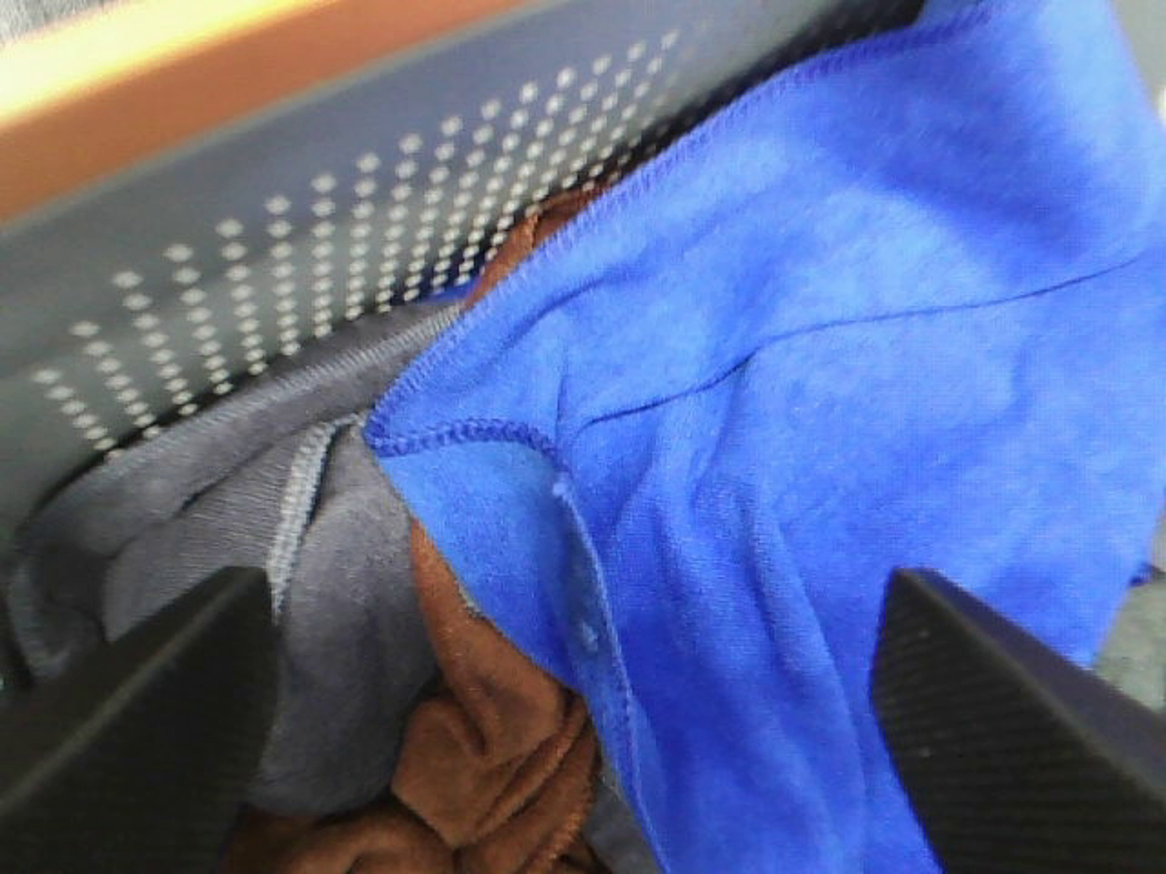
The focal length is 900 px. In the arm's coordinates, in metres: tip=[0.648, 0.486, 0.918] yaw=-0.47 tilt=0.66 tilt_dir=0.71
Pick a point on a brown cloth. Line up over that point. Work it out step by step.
Brown cloth: pixel (494, 767)
Spot straight below the gripper: (432, 621)
Gap right in the picture ≈ 0.020 m
Gap up in the picture ≈ -0.037 m
Picture right, in the arm's axes = (cos(yaw), sin(yaw)) = (cos(-0.47), sin(-0.47)) = (0.892, -0.453)
Picture up, in the arm's axes = (-sin(yaw), cos(yaw)) = (0.453, 0.892)
Move = gap right × picture right + gap up × picture up = 0.020 × (0.892, -0.453) + (-0.037) × (0.453, 0.892) = (0.001, -0.042) m
Target = tip + move = (0.648, 0.486) + (0.001, -0.042) = (0.649, 0.444) m
Length of the move = √(0.001² + (-0.042)²) = 0.042 m
Lined up before moving (within 0.02 m)? 0.042 ≥ 0.02, so no
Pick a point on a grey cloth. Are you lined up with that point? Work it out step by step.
Grey cloth: pixel (239, 528)
Spot straight below the gripper: (432, 621)
Gap right in the picture ≈ -0.050 m
Gap up in the picture ≈ 0.023 m
Picture right, in the arm's axes = (cos(yaw), sin(yaw)) = (cos(-0.47), sin(-0.47)) = (0.892, -0.453)
Picture up, in the arm's axes = (-sin(yaw), cos(yaw)) = (0.453, 0.892)
Move = gap right × picture right + gap up × picture up = -0.050 × (0.892, -0.453) + 0.023 × (0.453, 0.892) = (-0.034, 0.043) m
Target = tip + move = (0.648, 0.486) + (-0.034, 0.043) = (0.614, 0.529) m
Length of the move = √((-0.034)² + 0.043²) = 0.055 m
Lined up (within 0.02 m)? 0.055 ≥ 0.02, so no
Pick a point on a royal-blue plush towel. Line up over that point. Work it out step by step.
Royal-blue plush towel: pixel (838, 419)
Spot straight below the gripper: (432, 621)
Gap right in the picture ≈ 0.102 m
Gap up in the picture ≈ 0.055 m
Picture right, in the arm's axes = (cos(yaw), sin(yaw)) = (cos(-0.47), sin(-0.47)) = (0.892, -0.453)
Picture up, in the arm's axes = (-sin(yaw), cos(yaw)) = (0.453, 0.892)
Move = gap right × picture right + gap up × picture up = 0.102 × (0.892, -0.453) + 0.055 × (0.453, 0.892) = (0.116, 0.003) m
Target = tip + move = (0.648, 0.486) + (0.116, 0.003) = (0.764, 0.489) m
Length of the move = √(0.116² + 0.003²) = 0.116 m
Lined up before moving (within 0.02 m)? 0.116 ≥ 0.02, so no
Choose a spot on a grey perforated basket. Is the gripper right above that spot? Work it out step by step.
Grey perforated basket: pixel (367, 203)
Spot straight below the gripper: (432, 621)
Gap right in the picture ≈ -0.027 m
Gap up in the picture ≈ 0.092 m
Picture right, in the arm's axes = (cos(yaw), sin(yaw)) = (cos(-0.47), sin(-0.47)) = (0.892, -0.453)
Picture up, in the arm's axes = (-sin(yaw), cos(yaw)) = (0.453, 0.892)
Move = gap right × picture right + gap up × picture up = -0.027 × (0.892, -0.453) + 0.092 × (0.453, 0.892) = (0.018, 0.094) m
Target = tip + move = (0.648, 0.486) + (0.018, 0.094) = (0.666, 0.580) m
Length of the move = √(0.018² + 0.094²) = 0.096 m
Lined up (within 0.02 m)? 0.096 ≥ 0.02, so no
